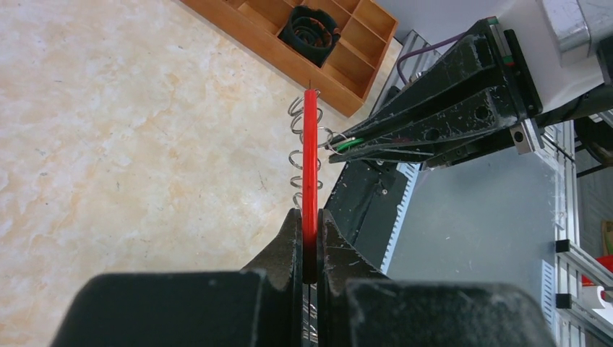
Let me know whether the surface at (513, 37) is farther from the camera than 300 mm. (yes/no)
No
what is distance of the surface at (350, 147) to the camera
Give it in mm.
227 mm
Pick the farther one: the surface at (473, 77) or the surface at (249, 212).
The surface at (249, 212)
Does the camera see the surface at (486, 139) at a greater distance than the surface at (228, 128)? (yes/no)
No
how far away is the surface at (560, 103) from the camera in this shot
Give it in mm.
159 mm
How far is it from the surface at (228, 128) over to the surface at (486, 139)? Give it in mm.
332 mm
